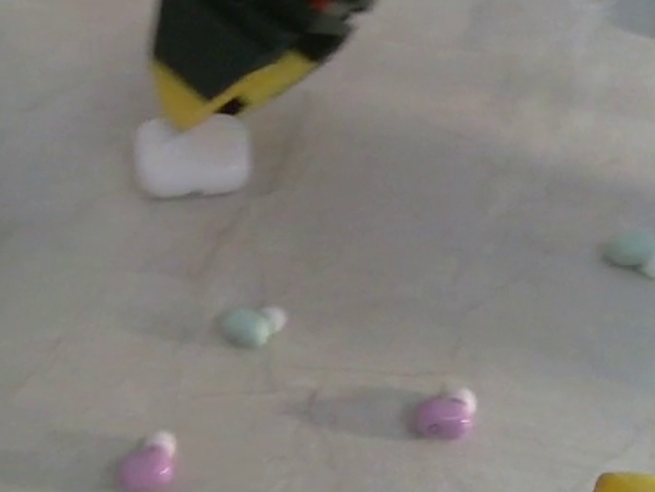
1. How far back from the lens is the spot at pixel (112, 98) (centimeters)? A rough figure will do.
It's 40 cm away.
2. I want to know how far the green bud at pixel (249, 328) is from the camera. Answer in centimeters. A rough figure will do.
It's roughly 30 cm from the lens.
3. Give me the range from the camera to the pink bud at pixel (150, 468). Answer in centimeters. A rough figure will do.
25 cm from the camera.
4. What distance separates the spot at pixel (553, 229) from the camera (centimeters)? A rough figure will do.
36 cm, roughly.
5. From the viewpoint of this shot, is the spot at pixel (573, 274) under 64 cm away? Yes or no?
Yes
